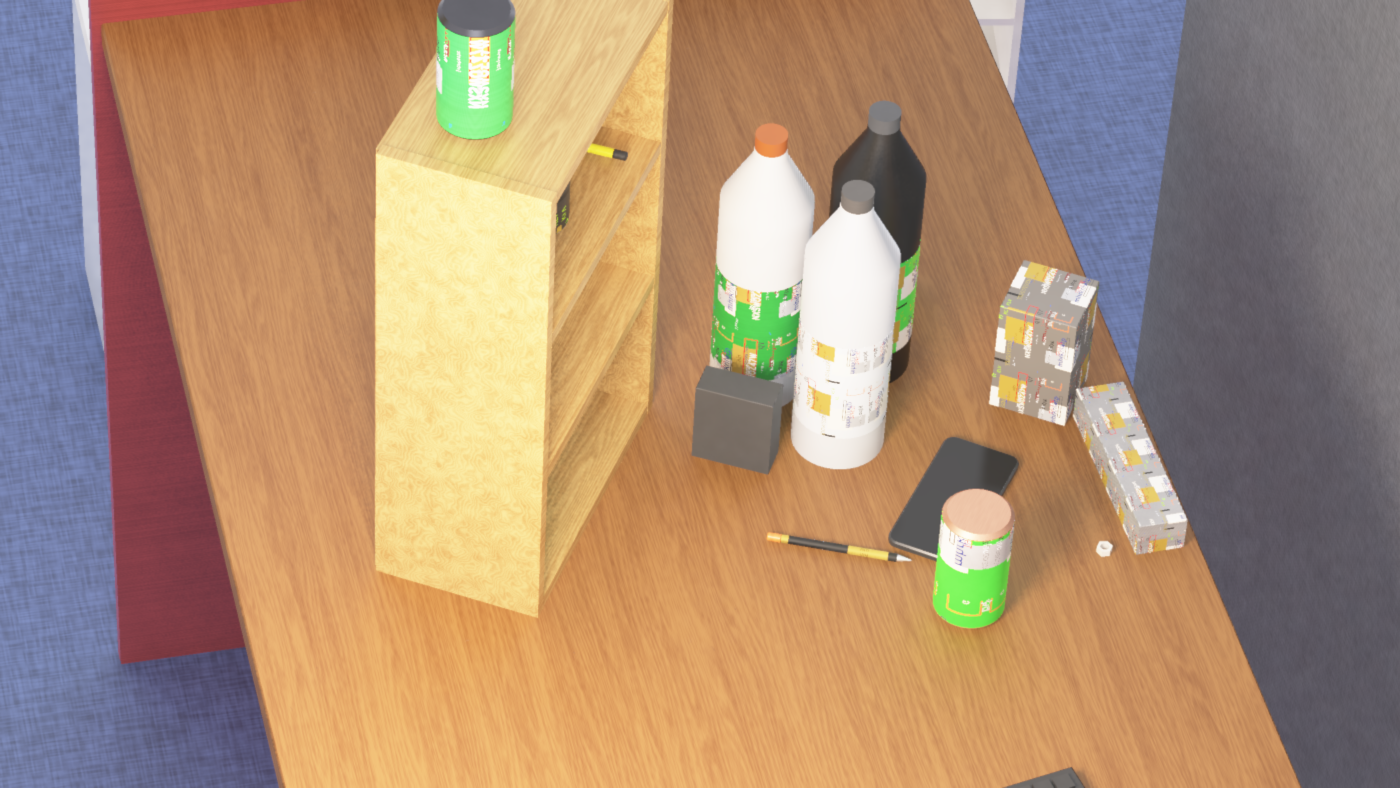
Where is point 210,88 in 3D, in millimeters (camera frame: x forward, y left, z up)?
(5352, 494, 308)

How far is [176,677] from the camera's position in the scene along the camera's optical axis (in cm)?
606.1

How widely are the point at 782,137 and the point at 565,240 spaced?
0.890 ft

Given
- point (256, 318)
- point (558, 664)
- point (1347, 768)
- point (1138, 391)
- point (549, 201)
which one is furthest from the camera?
point (1138, 391)

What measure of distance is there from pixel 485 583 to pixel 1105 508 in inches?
23.45

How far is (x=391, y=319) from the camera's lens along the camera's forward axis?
183.05 inches

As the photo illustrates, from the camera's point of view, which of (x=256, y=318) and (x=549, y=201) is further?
(x=256, y=318)

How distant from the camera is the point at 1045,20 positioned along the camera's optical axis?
6.979 metres

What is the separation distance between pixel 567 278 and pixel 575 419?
0.167 m

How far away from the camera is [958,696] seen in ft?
15.718

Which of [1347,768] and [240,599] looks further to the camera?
[1347,768]

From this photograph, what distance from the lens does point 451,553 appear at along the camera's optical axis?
189.85 inches

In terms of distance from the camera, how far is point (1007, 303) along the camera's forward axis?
4983 millimetres

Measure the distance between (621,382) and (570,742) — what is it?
43.7 cm

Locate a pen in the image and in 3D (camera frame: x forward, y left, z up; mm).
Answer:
(835, 547), at (4911, -125, -142)

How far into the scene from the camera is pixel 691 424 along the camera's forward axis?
5.031 m

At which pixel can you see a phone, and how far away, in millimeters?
(944,482), 4977 millimeters

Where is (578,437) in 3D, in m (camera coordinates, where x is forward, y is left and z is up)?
(4.992, 0.114, -0.041)

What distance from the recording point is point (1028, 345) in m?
5.000
